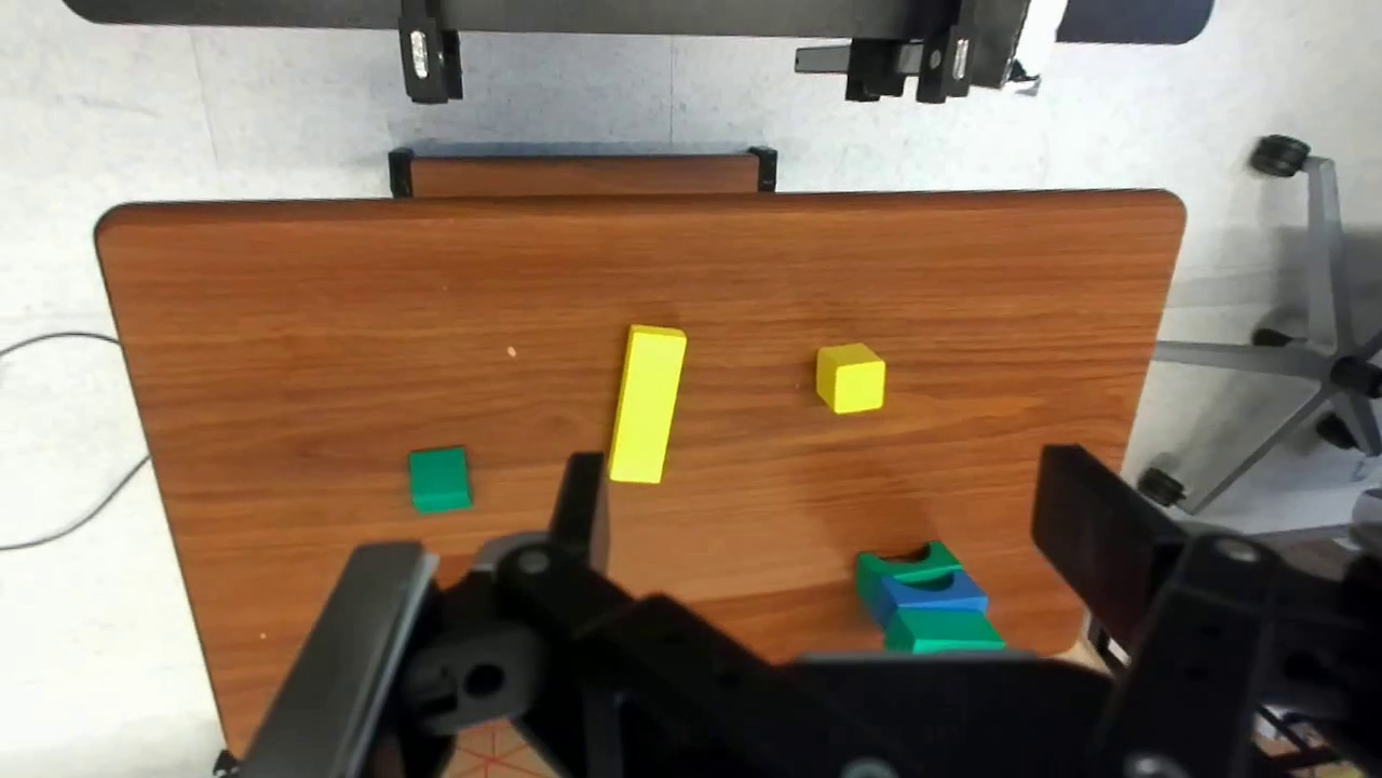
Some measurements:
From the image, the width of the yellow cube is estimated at 0.038 m.
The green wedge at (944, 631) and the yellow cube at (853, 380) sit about 0.157 m from each other.
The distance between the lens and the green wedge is 0.455 m.
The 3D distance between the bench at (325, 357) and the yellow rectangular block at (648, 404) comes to 0.171 m.
